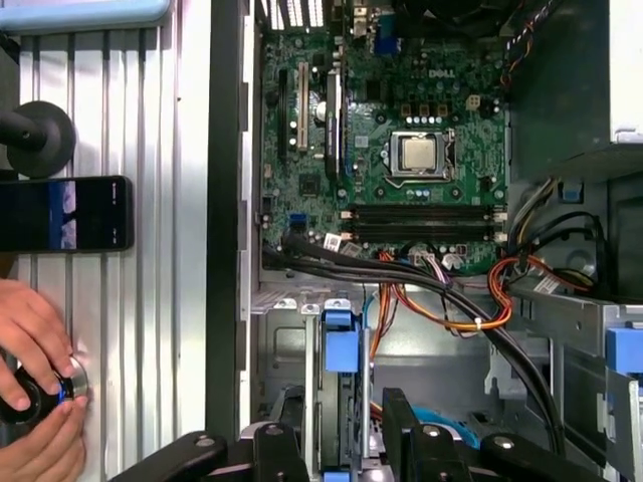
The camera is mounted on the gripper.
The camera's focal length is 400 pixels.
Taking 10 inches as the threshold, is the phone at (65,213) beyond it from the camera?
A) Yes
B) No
A

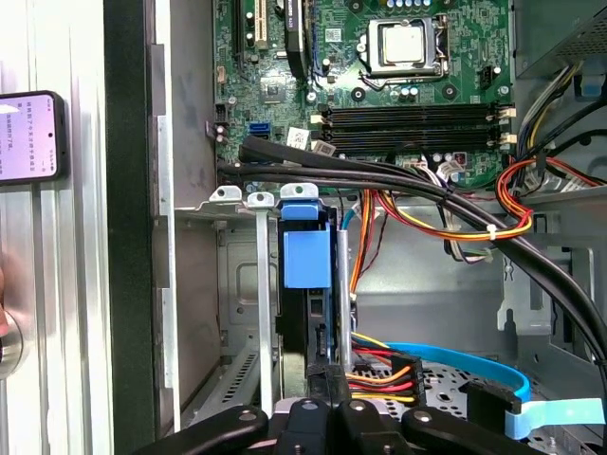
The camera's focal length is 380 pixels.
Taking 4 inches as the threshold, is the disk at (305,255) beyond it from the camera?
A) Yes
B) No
A

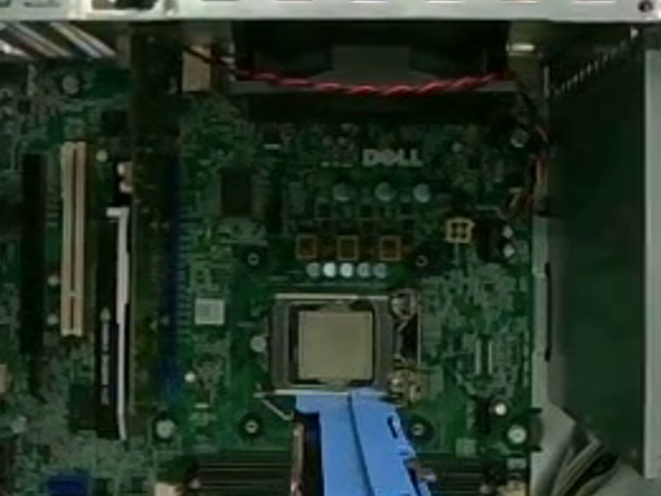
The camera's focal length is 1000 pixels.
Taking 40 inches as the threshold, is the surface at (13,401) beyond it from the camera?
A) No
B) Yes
A

